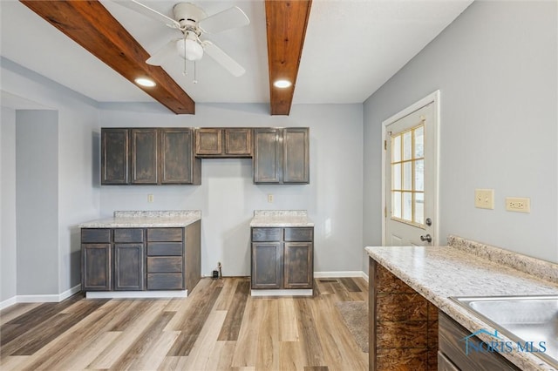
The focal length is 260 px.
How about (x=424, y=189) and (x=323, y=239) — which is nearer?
(x=424, y=189)

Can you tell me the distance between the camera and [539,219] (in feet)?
4.40

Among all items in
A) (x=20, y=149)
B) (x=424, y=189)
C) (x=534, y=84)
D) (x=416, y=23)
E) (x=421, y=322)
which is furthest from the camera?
(x=20, y=149)

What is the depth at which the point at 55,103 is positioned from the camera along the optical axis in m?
3.02

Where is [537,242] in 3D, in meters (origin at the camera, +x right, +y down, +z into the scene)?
(1.36, 0.30, 1.35)

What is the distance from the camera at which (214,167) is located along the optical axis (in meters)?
3.82

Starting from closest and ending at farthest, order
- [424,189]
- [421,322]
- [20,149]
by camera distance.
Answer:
[421,322] < [424,189] < [20,149]

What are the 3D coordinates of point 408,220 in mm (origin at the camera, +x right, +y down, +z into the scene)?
(1313, 358, 2607)

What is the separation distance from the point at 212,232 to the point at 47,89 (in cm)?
260

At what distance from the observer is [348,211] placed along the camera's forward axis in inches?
153

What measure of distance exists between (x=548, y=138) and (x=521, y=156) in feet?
0.52

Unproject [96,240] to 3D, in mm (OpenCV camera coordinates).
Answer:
(-2176, 660, 3064)

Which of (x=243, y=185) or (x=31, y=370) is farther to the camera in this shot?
(x=243, y=185)

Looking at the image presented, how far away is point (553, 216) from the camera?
1.27m

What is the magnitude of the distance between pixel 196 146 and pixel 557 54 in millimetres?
3360

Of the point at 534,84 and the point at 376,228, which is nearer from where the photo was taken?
the point at 534,84

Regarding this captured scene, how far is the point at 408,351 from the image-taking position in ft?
5.41

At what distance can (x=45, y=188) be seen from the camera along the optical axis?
3041 millimetres

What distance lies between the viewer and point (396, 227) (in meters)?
2.87

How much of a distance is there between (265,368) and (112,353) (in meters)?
1.29

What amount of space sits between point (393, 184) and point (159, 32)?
2755 millimetres

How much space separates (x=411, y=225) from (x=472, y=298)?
1570 millimetres

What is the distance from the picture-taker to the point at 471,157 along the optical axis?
1.80m
